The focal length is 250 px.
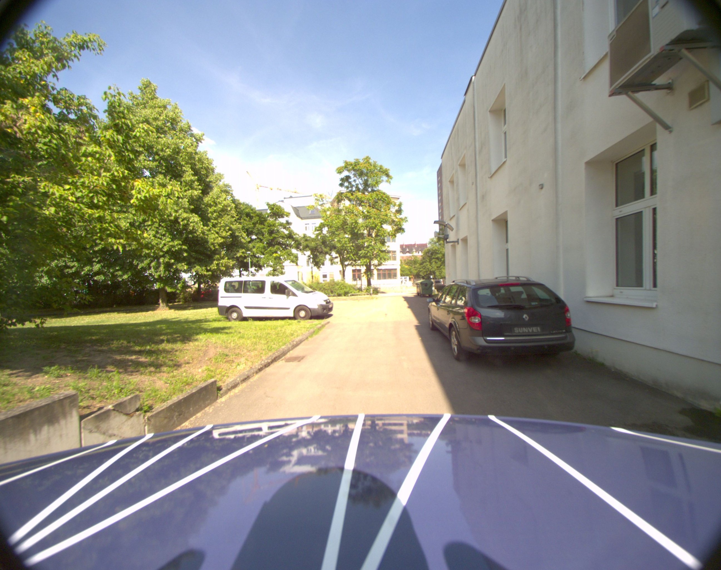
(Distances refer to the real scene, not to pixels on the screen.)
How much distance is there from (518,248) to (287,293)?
8.05m

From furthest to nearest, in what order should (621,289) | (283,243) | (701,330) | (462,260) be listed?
(283,243) > (462,260) > (621,289) > (701,330)

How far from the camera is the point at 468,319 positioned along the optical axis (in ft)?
13.1

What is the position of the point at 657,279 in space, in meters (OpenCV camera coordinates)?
(3.58, -0.10, 3.07)

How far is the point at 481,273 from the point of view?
9.21 m

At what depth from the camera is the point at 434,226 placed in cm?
1256

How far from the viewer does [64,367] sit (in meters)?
3.65

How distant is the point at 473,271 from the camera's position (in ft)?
31.9

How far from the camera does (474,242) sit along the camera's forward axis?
9.48 metres

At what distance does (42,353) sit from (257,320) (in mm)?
6389

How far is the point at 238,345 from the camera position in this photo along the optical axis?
6.31 meters

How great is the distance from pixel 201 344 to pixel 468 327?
19.5 feet

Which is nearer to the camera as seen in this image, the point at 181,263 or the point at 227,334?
the point at 227,334

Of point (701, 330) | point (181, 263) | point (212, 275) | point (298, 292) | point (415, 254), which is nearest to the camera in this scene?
point (701, 330)

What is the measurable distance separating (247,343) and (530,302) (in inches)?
253

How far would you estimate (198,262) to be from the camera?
1599 centimetres

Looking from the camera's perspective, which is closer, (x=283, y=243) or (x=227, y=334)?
(x=227, y=334)

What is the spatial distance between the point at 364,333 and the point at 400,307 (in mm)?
7351

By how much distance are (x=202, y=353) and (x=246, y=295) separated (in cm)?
535

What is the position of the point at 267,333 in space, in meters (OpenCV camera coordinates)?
(-2.95, 1.40, 7.87)

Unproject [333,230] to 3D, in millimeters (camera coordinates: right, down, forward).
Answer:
(-3935, -7898, 34816)

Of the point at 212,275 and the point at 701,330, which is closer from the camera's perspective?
the point at 701,330

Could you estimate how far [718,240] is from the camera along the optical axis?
2463 millimetres
